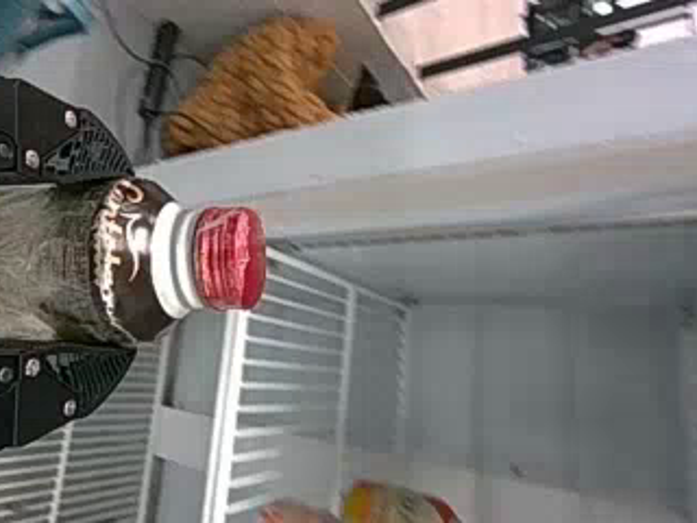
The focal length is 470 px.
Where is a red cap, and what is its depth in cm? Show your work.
Pixel: (231, 234)
Endpoints: (229, 208), (229, 308)
Span in the image = 308 - 208 = 100 px
Actual span ≈ 2.9 cm
Distance from the camera = focal length × actual span / span in the image = 470 × 2.9 / 100 = 13.6 cm
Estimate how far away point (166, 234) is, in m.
0.14
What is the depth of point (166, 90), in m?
1.28
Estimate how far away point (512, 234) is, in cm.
28.0
